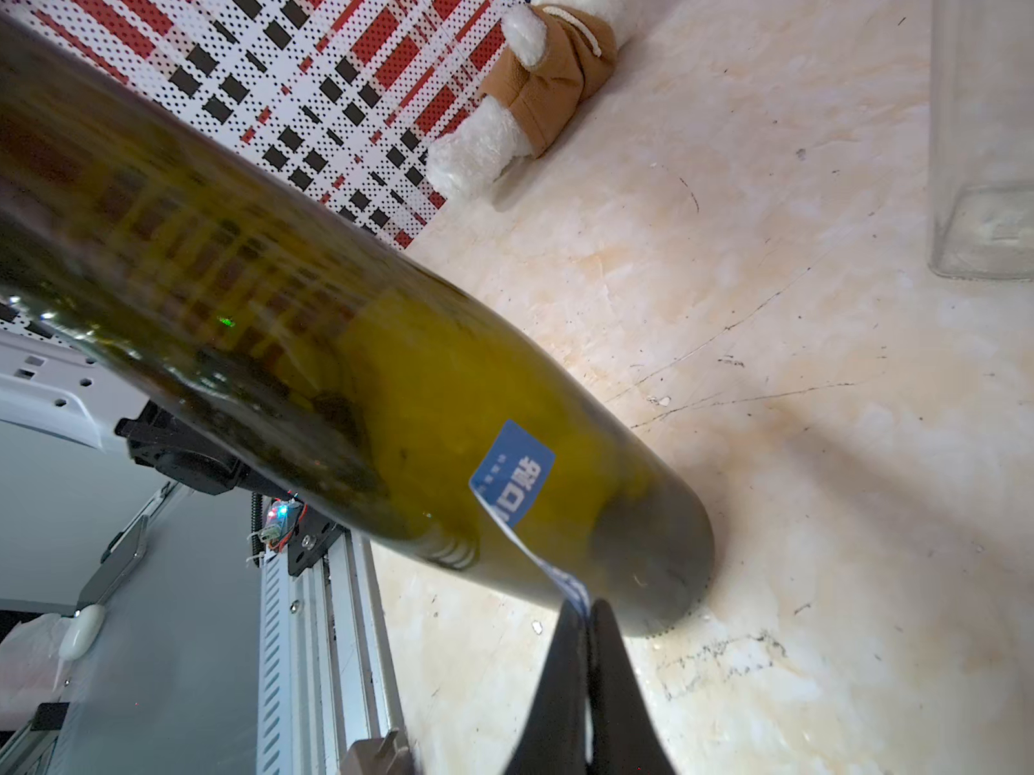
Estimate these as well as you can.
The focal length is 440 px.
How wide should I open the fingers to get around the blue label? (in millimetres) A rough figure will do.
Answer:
roughly 18 mm
